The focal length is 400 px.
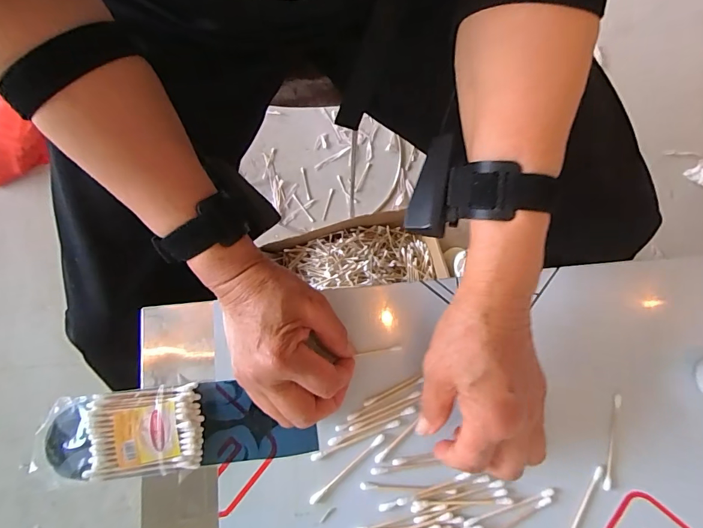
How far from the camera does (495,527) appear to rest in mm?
298

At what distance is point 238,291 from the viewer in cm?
28.5

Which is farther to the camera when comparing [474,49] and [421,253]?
[421,253]

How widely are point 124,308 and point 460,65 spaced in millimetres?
317

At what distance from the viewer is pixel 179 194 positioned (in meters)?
0.260

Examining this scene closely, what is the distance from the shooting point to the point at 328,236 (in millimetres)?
768

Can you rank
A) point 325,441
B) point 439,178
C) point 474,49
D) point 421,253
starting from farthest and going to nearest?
1. point 421,253
2. point 325,441
3. point 439,178
4. point 474,49

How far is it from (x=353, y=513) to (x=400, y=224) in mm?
583

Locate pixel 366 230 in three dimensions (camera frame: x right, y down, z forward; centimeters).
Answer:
(2.8, -6.4, 78.2)

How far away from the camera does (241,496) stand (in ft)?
0.996

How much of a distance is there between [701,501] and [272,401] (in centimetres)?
33.0

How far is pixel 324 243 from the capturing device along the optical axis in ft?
2.506

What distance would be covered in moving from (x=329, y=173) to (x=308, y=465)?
24.82 inches

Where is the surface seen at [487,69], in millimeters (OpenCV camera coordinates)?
(80, -114, 238)

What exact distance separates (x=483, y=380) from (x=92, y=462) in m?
0.282

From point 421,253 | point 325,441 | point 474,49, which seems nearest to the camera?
point 474,49

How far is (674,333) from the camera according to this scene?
13.16 inches

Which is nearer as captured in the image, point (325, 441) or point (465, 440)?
point (465, 440)

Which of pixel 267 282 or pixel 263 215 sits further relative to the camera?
pixel 263 215

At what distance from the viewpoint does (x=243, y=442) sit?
311mm

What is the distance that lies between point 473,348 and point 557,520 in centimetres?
17.1

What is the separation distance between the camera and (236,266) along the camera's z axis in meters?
0.281

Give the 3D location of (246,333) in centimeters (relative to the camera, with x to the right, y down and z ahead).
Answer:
(-7.2, 4.8, 27.6)
